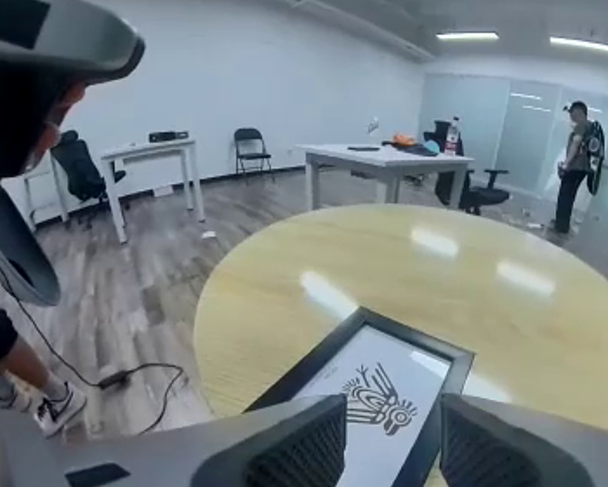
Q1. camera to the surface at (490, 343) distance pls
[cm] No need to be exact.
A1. ~19 cm

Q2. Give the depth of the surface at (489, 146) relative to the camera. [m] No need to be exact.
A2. ~4.60 m

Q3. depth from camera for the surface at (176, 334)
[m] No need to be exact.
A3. ~1.26 m

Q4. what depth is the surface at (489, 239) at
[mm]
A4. ~407 mm

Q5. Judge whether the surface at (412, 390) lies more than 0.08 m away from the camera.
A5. yes

